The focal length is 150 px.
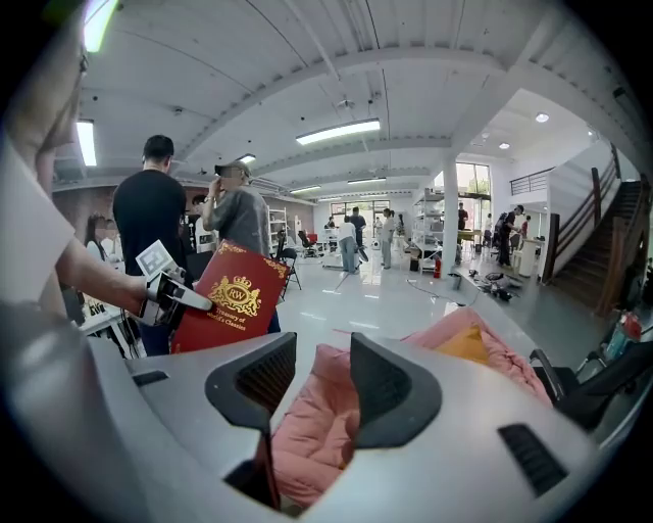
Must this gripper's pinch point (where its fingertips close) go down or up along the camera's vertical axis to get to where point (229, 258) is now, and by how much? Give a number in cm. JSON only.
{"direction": "up", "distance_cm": 5.3}

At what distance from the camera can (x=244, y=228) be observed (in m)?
0.98

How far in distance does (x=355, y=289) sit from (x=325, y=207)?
3.09 meters

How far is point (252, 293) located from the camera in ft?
0.99

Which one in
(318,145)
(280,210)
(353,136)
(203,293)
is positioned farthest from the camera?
(280,210)

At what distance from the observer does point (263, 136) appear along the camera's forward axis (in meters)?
2.27

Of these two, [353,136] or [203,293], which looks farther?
[353,136]

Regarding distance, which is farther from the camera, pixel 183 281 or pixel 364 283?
pixel 364 283

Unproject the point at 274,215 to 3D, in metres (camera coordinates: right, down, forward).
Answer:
(-1.695, -1.456, 4.866)

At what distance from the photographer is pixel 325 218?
4.96 meters

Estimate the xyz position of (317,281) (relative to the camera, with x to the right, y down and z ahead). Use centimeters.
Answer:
(-18.2, 49.2, 334.3)

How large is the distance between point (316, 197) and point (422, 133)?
3539 millimetres

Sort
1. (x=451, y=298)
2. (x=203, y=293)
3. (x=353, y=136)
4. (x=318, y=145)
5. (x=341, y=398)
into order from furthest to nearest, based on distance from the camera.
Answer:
(x=318, y=145) > (x=353, y=136) > (x=451, y=298) > (x=341, y=398) > (x=203, y=293)

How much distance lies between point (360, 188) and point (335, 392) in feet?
17.40

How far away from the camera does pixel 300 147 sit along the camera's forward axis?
291.7cm

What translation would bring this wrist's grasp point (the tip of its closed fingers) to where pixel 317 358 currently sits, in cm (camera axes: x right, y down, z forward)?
(-3.4, 43.8, 58.0)

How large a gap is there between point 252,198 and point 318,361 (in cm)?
109.6

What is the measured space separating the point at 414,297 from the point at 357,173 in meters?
3.95

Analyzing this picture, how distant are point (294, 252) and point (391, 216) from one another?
2656 millimetres

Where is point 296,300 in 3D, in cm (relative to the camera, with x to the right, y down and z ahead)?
(-49.8, 70.1, 250.5)

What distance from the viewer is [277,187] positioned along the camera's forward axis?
4878 millimetres

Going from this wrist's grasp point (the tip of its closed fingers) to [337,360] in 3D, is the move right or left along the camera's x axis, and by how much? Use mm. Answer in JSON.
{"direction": "right", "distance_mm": 57}

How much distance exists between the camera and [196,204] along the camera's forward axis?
1.50 m

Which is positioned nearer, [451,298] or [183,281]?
[183,281]

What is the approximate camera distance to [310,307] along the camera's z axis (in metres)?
2.28

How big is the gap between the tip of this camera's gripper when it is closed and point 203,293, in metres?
0.28

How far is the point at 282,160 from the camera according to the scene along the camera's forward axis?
3486 mm
